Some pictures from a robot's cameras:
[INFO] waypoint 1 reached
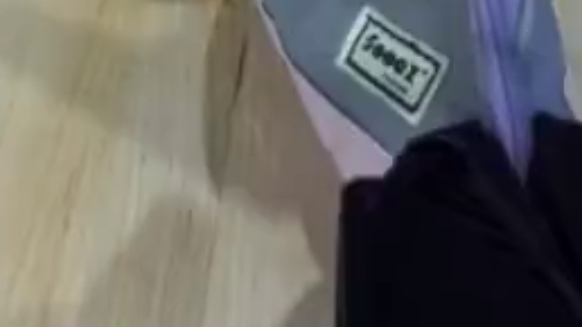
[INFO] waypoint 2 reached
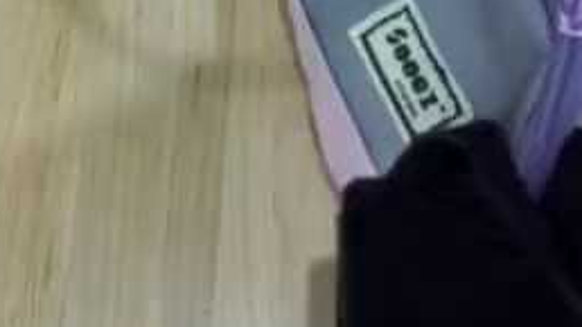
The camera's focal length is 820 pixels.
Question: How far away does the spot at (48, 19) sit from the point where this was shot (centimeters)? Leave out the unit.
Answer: 28.5

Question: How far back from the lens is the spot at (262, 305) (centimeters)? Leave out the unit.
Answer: 25.2

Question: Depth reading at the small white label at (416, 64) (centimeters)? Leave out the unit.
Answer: 21.4

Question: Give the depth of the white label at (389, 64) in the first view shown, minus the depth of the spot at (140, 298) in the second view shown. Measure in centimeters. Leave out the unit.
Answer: -4.7

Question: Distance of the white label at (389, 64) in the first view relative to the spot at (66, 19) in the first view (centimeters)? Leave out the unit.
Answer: 20.4

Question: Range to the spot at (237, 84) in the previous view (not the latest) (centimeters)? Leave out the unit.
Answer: 35.5

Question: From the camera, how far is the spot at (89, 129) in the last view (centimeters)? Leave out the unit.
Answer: 27.2

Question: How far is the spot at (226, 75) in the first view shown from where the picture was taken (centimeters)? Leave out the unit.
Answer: 35.7

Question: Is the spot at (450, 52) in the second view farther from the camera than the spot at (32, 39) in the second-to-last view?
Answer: No

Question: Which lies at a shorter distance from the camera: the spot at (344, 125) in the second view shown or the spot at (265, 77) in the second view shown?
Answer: spot at (344, 125) in the second view shown

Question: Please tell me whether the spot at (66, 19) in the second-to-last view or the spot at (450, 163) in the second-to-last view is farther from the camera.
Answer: spot at (66, 19) in the second-to-last view

